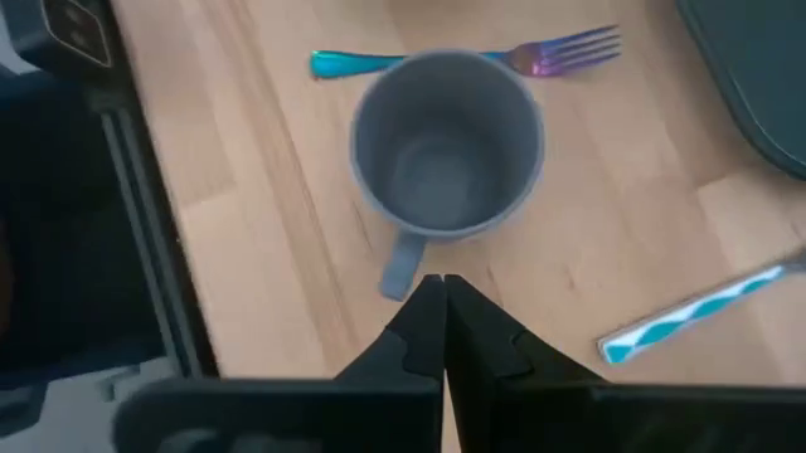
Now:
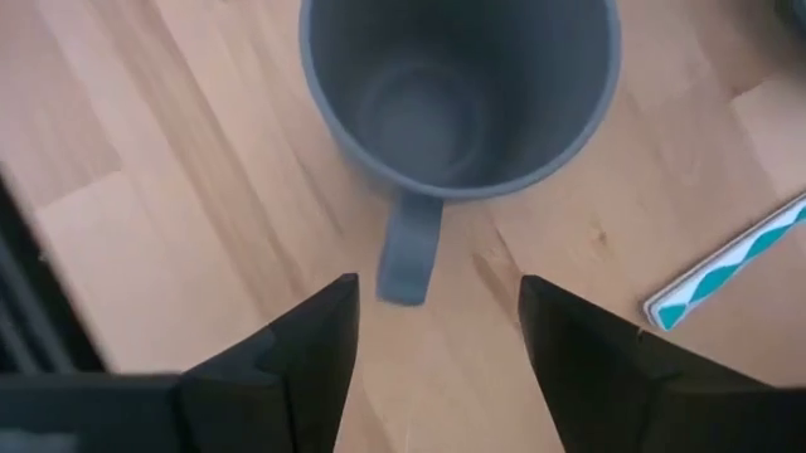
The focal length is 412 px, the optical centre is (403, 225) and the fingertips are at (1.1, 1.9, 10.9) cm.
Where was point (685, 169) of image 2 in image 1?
[649, 238]
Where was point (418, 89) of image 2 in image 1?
[439, 159]
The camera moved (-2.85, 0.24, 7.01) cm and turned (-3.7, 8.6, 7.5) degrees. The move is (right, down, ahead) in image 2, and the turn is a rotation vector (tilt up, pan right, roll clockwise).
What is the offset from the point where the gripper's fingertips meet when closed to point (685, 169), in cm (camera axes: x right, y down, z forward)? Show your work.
Same point in image 1: (649, 238)
Lens distortion: small
Corrected for the turn = (649, 238) rotated by (3.7, -8.6, -7.5) degrees = (570, 185)
Disparity in x = 570 - 685 = -115 px
Pixels from centre = 570 - 403 = 167 px
Depth = (focal length * move right - pixels from centre * move ahead) / disparity = (412 * (-2.85) - 167 * 7.01) / (-115) = (-1174.2 - 1170.67) / (-115) = -2344.87 / (-115) = 20.4 cm
Right of the camera ~ 14.2 cm
Down from the camera ~ -2.8 cm
Offset = (right, down, depth) - fingertips = (14.2, -2.8, 20.4) - (1.1, 1.9, 10.9) = (13.1, -4.7, 9.5) cm
Would closing now pinch that exact spot? no
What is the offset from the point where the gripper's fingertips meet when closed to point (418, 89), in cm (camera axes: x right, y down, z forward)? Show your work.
Same point in image 1: (439, 159)
Lens distortion: small
Corrected for the turn = (439, 159) rotated by (3.7, -8.6, -7.5) degrees = (366, 131)
Disparity in x = 366 - 418 = -52 px
Pixels from centre = 366 - 403 = -37 px
Depth = (focal length * move right - pixels from centre * move ahead) / disparity = (412 * (-2.85) - (-37) * 7.01) / (-52) = (-1174.2 - (-259.37)) / (-52) = -914.83 / (-52) = 17.6 cm
Right of the camera = (x - centre x) * depth / focal length = (418 - 403) * 17.6 / 412 = 0.6 cm
Down from the camera = (y - centre y) * depth / focal length = (89 - 225) * 17.6 / 412 = -5.8 cm
Offset = (right, down, depth) - fingertips = (0.6, -5.8, 17.6) - (1.1, 1.9, 10.9) = (-0.5, -7.7, 6.7) cm
Would closing now pinch that exact spot? no
